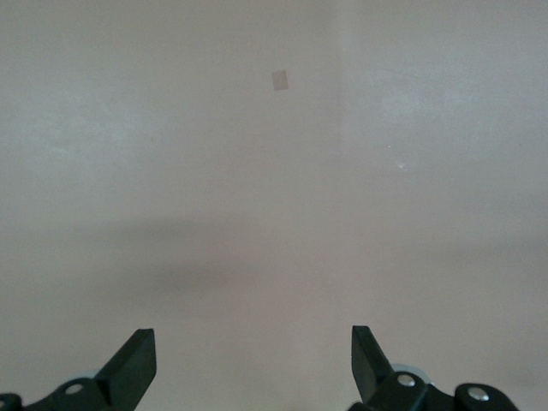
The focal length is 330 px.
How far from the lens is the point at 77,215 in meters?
0.58

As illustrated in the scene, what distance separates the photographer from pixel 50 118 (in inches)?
21.91

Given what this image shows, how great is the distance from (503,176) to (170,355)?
2.213ft

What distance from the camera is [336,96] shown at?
1.776 ft

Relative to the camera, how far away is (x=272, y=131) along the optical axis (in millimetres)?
552

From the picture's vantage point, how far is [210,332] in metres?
0.61

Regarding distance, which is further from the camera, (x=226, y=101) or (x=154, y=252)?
(x=154, y=252)

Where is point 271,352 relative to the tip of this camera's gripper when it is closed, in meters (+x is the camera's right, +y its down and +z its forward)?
(0.000, 0.205, 0.454)

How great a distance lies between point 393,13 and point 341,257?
40.6 centimetres

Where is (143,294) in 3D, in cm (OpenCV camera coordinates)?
(-24.4, 15.7, 60.5)

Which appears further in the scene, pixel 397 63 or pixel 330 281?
pixel 330 281

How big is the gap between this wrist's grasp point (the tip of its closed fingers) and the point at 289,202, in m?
0.41

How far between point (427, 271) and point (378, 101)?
30.7 centimetres

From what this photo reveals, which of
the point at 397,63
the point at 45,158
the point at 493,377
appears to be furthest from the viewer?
the point at 493,377

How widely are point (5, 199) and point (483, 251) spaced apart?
0.85 metres

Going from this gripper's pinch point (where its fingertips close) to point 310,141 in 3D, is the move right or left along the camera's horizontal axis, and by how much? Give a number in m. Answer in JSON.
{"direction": "right", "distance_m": 0.067}

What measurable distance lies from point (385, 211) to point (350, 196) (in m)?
0.07

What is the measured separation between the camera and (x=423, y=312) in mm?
600

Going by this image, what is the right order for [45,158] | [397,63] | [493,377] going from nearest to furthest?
[397,63], [45,158], [493,377]

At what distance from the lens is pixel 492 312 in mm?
597

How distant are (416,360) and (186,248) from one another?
1.551 ft

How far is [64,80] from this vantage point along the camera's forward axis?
546 mm

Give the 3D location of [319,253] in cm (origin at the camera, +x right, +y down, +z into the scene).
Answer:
(7.6, 7.7, 58.5)

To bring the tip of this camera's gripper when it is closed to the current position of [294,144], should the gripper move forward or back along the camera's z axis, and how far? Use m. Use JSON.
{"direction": "forward", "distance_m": 0.391}

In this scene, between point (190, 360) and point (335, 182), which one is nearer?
point (335, 182)

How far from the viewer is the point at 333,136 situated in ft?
1.81

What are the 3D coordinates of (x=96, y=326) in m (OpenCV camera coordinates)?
(-0.338, 0.220, 0.617)
